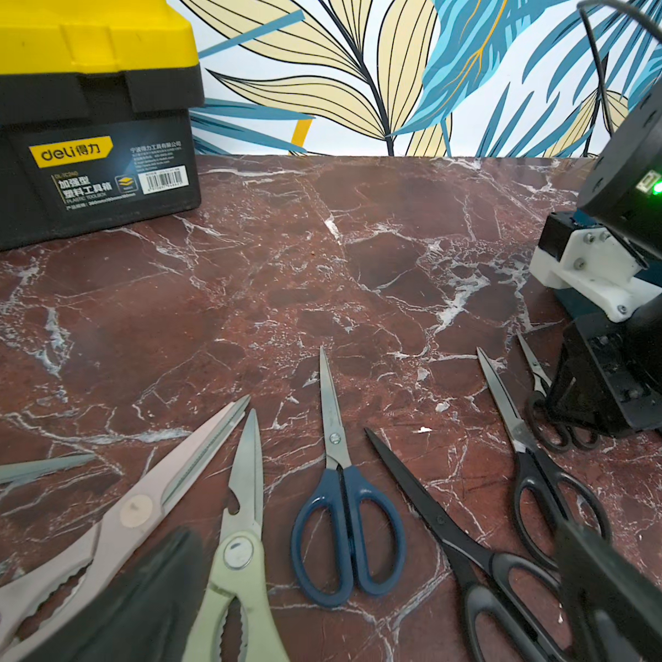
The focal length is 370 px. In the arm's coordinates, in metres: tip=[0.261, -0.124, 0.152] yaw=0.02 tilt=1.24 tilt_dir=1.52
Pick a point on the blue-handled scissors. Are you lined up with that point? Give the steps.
Blue-handled scissors: at (343, 490)
Going straight down, the gripper lands at: (323, 627)
Offset right in the picture ≈ 0.005 m
Offset up in the picture ≈ 0.065 m
Picture right, in the arm's axes = (cos(yaw), sin(yaw)) = (cos(0.02), sin(0.02)) = (1.000, 0.020)
Picture up, in the arm's axes = (-sin(yaw), cos(yaw)) = (-0.020, 1.000)
Move = offset right · picture right + offset up · picture up = 0.005 · (1.000, 0.020) + 0.065 · (-0.020, 1.000) = (0.004, 0.065) m
Goal = tip + move = (0.261, -0.124) + (0.004, 0.065) = (0.265, -0.059) m
Distance to move = √(0.004² + 0.065²) = 0.065 m
Lined up (within 0.02 m)? 0.065 ≥ 0.02, so no
